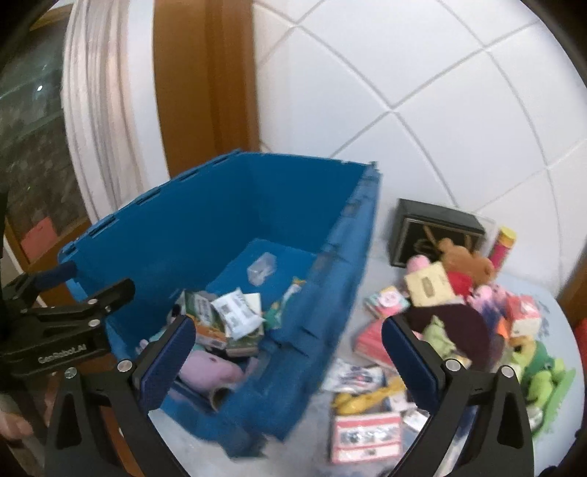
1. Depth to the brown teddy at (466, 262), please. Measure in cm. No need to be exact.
Somewhere near 47cm.
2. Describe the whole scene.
A large blue bin is tilted on a white surface, with a few packages and a pink item inside it. To its right is a crowded pile of colourful items, including a brown teddy, a black box and various packages. Black gripper parts show at the left and bottom edges, and behind are a white padded panel, a wooden panel, a pale curtain and a window.
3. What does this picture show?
It shows a tilted blue bin with some items inside, next to a pile of toys and packages on a white surface, with black gripper parts in the foreground.
